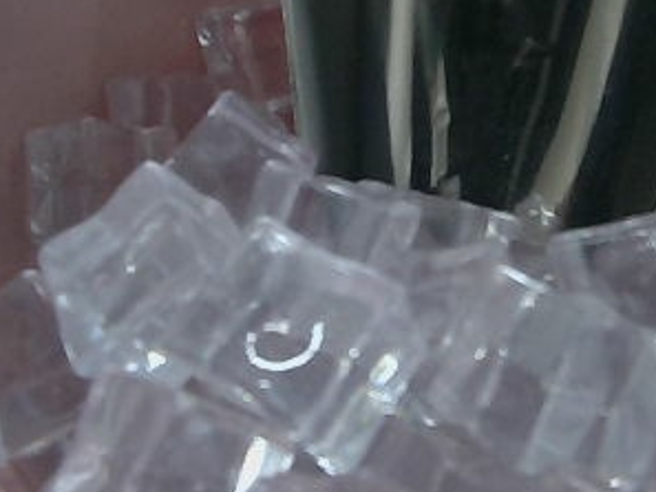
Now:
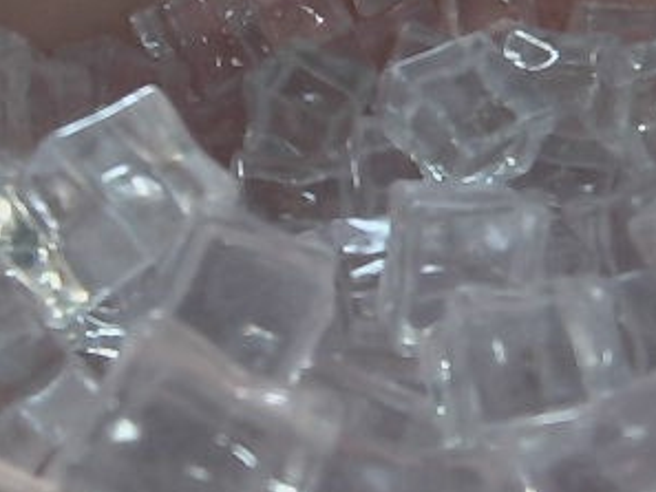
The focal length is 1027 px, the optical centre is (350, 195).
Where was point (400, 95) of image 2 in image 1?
moved
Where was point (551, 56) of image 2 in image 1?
moved
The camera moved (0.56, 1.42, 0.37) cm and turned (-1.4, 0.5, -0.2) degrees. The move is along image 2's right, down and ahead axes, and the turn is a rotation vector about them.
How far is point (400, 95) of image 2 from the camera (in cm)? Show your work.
Match in image 1: it moved, so can't triangulate
Depth by eye ≈ 19.3 cm
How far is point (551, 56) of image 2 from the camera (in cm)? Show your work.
Match in image 1: it moved, so can't triangulate
Depth by eye ≈ 20.4 cm
